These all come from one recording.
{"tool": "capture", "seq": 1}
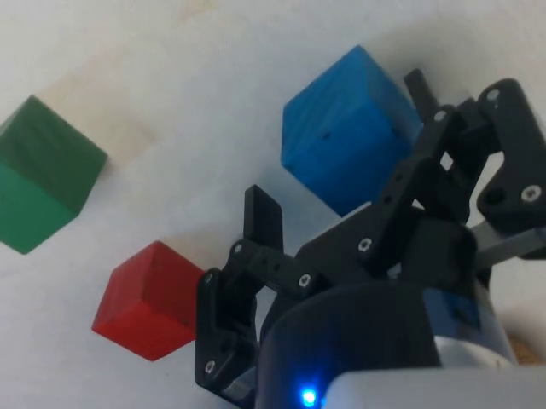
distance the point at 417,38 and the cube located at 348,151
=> 0.064 m
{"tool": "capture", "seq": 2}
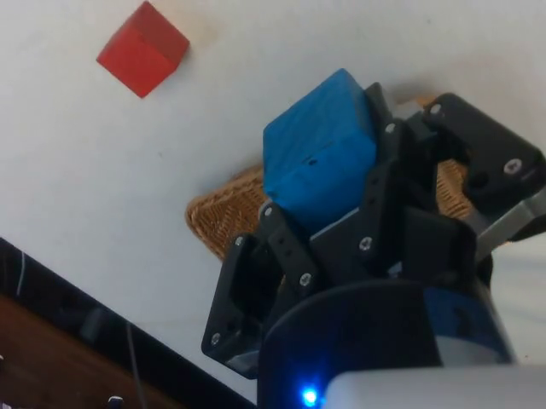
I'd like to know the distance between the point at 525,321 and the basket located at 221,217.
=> 0.441 m
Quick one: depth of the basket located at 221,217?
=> 0.578 m
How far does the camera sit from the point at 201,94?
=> 0.507 m
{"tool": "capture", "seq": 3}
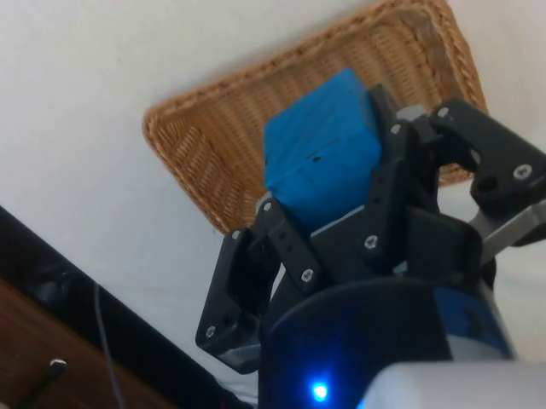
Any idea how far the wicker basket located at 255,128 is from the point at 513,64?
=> 0.251 m
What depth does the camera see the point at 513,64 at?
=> 0.478 m
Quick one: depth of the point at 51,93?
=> 0.557 m
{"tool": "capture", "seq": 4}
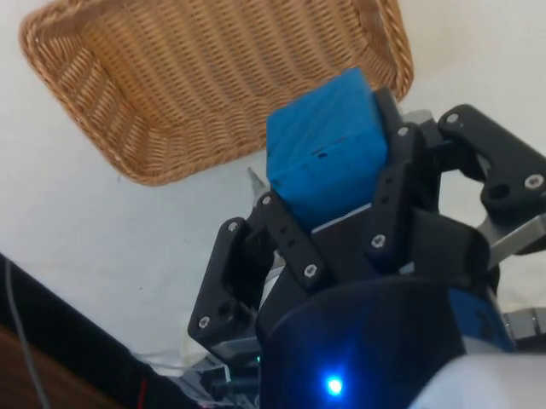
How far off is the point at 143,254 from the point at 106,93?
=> 0.271 m
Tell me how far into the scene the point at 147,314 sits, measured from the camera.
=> 0.808 m
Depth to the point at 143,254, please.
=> 0.710 m
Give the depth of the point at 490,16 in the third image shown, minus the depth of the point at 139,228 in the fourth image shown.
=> -0.222 m
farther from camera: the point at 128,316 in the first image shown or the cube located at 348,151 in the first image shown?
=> The point at 128,316 in the first image shown
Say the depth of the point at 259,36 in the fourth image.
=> 0.473 m
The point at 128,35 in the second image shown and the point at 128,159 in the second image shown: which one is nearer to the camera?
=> The point at 128,35 in the second image shown
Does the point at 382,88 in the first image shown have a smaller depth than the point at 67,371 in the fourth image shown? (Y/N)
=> Y
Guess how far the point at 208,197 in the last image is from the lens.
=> 0.632 m
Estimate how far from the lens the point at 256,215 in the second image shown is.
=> 0.601 m
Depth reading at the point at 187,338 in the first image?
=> 0.324 m
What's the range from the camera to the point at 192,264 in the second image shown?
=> 0.700 m
